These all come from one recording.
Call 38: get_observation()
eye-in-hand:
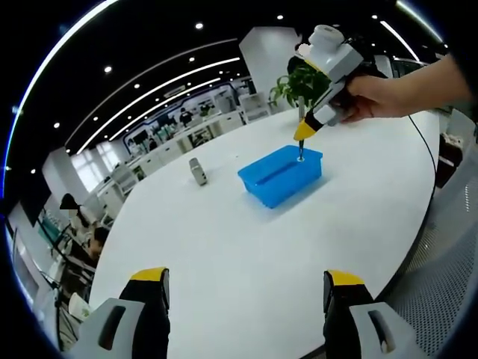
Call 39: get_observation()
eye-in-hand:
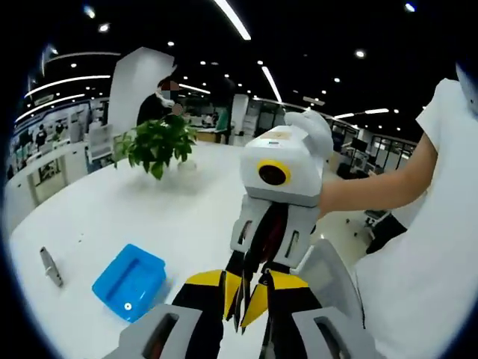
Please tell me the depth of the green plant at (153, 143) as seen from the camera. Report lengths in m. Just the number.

0.50

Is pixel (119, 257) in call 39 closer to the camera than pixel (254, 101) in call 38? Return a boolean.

True

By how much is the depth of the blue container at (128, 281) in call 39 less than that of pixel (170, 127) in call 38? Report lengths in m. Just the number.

4.31

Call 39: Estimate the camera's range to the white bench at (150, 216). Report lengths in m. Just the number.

0.47

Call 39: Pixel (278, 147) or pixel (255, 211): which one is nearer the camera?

pixel (278, 147)

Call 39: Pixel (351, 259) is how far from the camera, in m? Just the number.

1.35

